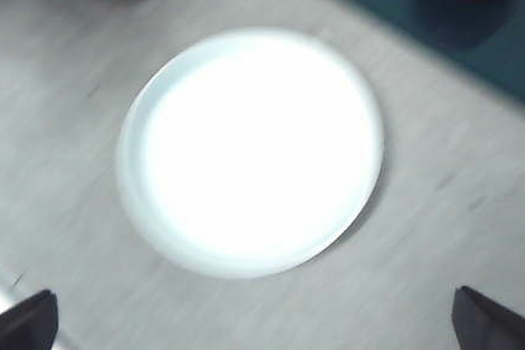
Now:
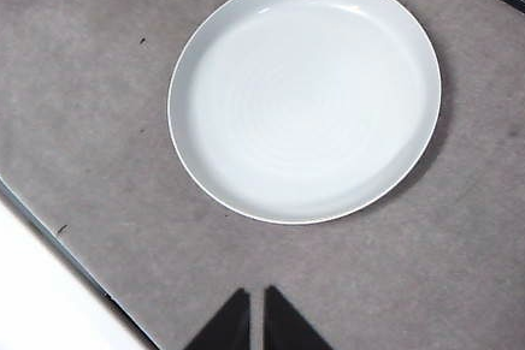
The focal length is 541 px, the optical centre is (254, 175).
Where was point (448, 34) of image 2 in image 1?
[385, 86]
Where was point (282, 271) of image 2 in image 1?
[236, 317]
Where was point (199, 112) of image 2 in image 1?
[152, 162]
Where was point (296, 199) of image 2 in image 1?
[248, 246]
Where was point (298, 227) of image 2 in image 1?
[250, 274]
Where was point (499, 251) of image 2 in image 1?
[435, 292]
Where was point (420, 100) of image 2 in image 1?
[361, 150]
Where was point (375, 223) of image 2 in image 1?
[322, 268]
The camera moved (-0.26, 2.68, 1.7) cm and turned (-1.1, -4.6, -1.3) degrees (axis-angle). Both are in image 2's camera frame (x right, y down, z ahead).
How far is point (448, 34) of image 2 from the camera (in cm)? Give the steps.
Match in image 1: (385, 86)
Lens distortion: small
Without the rotation = (385, 86) rotated by (1.1, 4.6, 1.3) degrees = (435, 77)
Shift in y = 77 - 34 = 43 px
Pixels from centre = 77 - 175 = -98 px
Depth = (focal length · move down - pixels from centre · move ahead) / shift = (541 · 2.68 - (-98) · 1.7) / 43 = (1449.88 - (-166.6)) / 43 = 1616.48 / 43 = 37.6 cm
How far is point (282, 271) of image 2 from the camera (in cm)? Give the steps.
Match in image 1: (236, 317)
Lens distortion: small
Without the rotation = (236, 317) rotated by (1.1, 4.6, 1.3) degrees = (276, 306)
Shift in y = 306 - 271 = 35 px
Pixels from centre = 306 - 175 = 131 px
Depth = (focal length · move down - pixels from centre · move ahead) / shift = (541 · 2.68 - 131 · 1.7) / 35 = (1449.88 - 222.7) / 35 = 1227.18 / 35 = 35.1 cm
